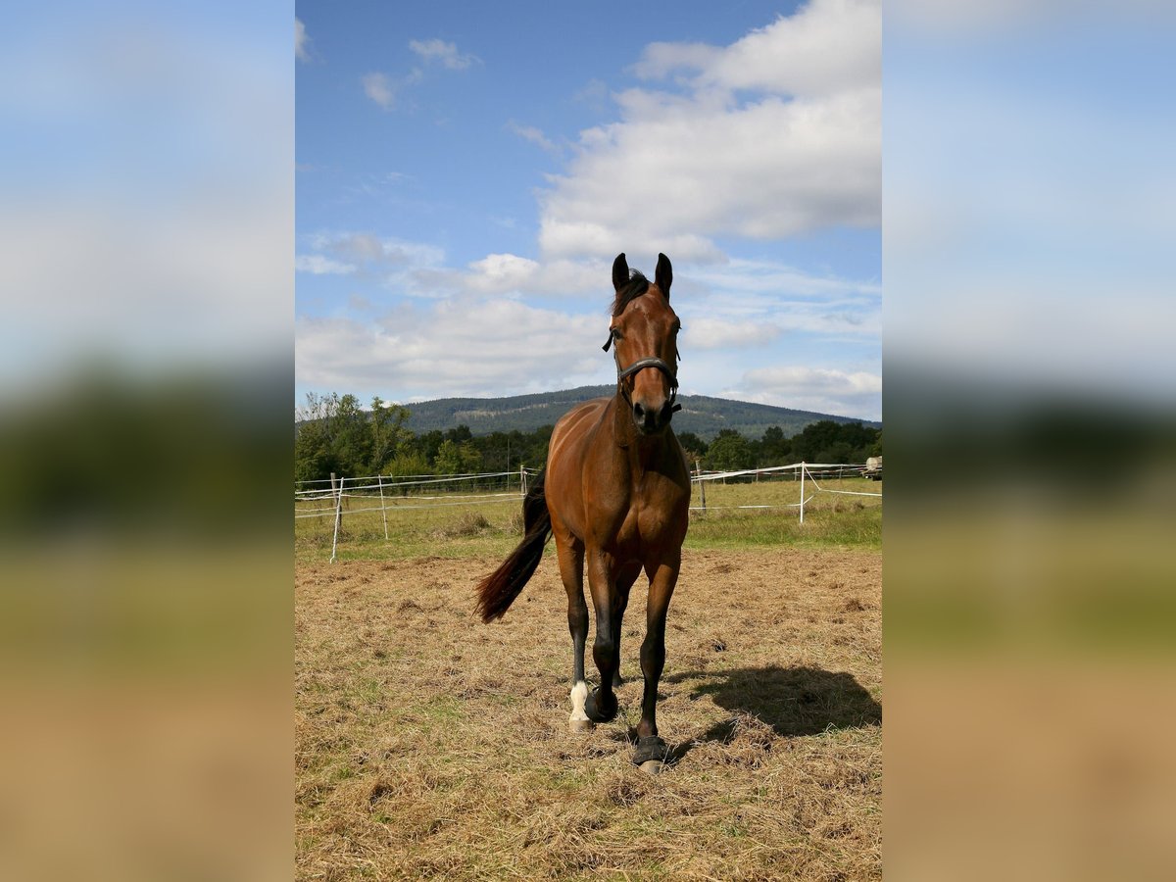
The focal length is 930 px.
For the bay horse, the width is 0.70 m.
